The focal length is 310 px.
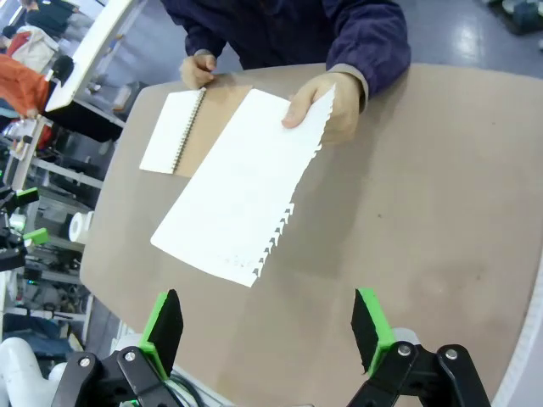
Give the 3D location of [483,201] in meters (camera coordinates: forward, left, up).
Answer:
(0.323, -0.265, 0.011)

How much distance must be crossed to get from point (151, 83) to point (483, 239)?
9.288ft

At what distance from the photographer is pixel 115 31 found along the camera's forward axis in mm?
1421

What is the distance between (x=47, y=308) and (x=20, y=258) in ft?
9.063

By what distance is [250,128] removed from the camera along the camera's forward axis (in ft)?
1.057

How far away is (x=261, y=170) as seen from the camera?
28.6 centimetres

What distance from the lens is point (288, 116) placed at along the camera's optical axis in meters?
0.307

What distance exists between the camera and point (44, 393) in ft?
1.536

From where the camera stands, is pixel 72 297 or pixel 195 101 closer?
pixel 195 101

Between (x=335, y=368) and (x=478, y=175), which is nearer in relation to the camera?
(x=478, y=175)

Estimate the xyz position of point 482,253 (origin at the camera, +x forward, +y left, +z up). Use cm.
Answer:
(31.0, -25.5, -5.3)

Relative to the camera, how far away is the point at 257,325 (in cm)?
44.3

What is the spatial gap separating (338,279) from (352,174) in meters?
0.148

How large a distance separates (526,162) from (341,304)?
0.316m

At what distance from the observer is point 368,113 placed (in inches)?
17.12

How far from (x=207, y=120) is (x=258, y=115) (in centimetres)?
32.3

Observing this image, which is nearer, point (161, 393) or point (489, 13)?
point (161, 393)

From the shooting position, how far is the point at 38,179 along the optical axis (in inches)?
92.01

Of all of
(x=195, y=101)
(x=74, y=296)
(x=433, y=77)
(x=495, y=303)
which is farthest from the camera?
(x=74, y=296)

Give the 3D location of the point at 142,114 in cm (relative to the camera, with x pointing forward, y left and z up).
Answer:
(77.6, 35.9, 26.5)

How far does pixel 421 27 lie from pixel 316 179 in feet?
4.884

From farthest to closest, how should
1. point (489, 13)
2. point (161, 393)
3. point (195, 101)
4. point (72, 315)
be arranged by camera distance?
point (72, 315) > point (489, 13) > point (195, 101) > point (161, 393)

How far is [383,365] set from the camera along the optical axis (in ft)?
0.269
